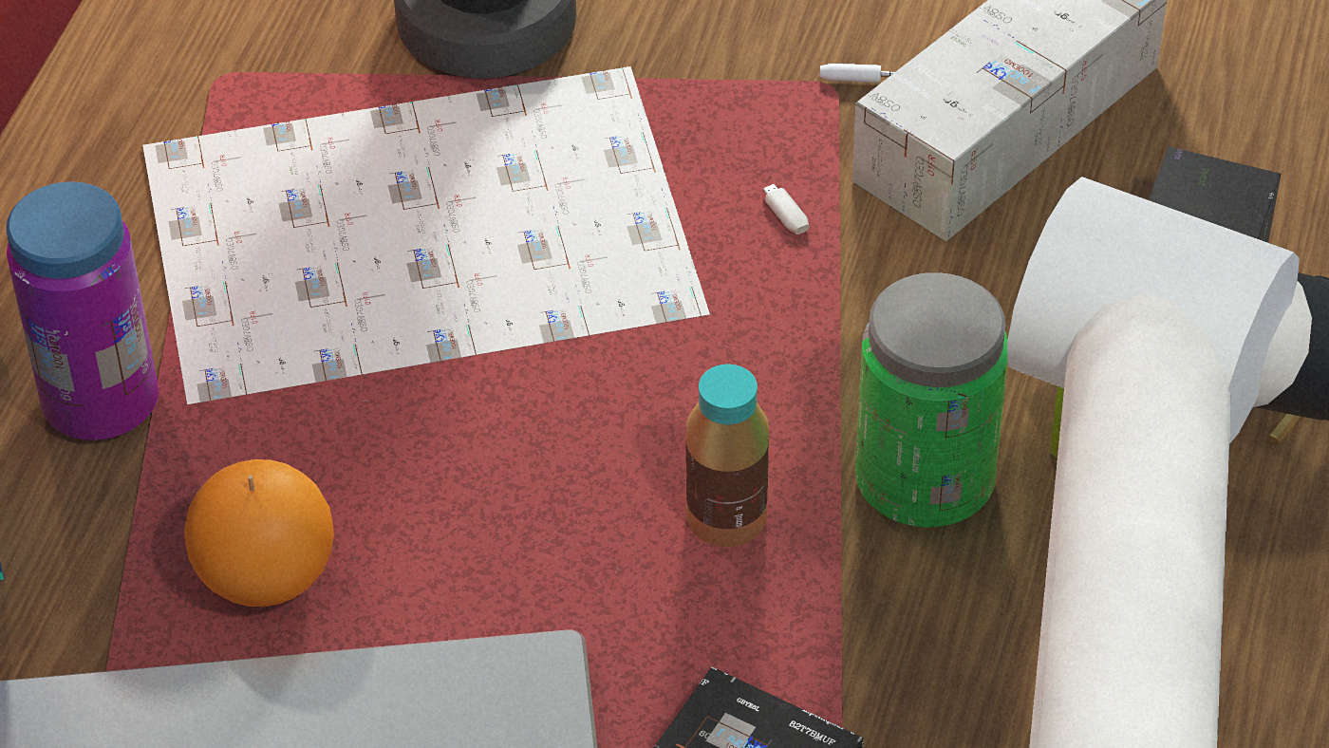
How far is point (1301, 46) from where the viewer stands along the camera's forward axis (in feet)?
6.583

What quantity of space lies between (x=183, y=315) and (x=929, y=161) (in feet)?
1.418

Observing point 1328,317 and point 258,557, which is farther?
point 258,557

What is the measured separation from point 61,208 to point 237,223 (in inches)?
8.07

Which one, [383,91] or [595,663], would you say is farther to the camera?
[383,91]

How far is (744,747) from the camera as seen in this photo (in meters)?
1.630

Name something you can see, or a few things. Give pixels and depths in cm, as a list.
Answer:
- plug (852, 72): 197.8 cm
- jar (931, 400): 167.5 cm

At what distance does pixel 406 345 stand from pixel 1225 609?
0.477 m

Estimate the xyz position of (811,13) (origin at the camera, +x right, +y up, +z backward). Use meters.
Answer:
(0.091, 0.223, -2.030)

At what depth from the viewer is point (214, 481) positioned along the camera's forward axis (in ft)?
5.567

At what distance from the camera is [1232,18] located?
2.023 meters

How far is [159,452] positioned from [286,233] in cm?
17.5

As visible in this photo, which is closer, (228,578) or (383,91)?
(228,578)

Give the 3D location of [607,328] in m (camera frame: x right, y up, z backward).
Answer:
(-0.032, 0.025, -1.853)

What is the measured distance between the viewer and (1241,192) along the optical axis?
182.3cm

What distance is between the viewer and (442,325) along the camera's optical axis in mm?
1856

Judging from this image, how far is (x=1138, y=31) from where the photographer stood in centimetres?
194.6

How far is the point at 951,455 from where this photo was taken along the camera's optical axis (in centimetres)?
170.8
